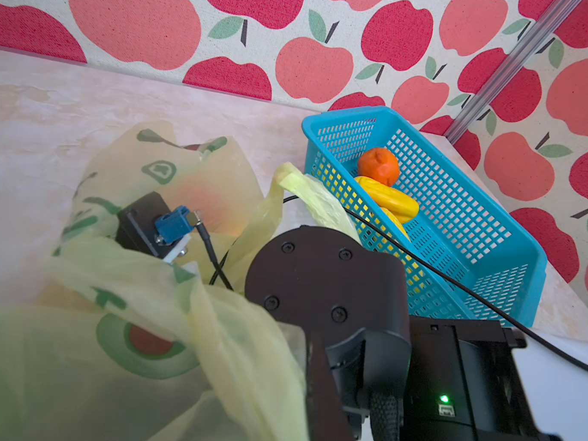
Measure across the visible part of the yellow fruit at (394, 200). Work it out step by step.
Real size ≈ 10.3 cm
Edge pixels: (361, 176), (415, 216)
Size in the image = √((415 − 361)² + (216 − 176)²) = 67 px
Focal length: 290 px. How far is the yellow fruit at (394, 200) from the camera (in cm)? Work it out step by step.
Distance = focal length × real size / size in the image = 290 × 10.3 / 67 = 44.6 cm
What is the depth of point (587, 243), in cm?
64.0
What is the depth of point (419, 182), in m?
0.54
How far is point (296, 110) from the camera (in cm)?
63.4
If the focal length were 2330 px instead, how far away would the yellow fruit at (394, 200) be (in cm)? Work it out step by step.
Distance = focal length × real size / size in the image = 2330 × 10.3 / 67 = 358.2 cm
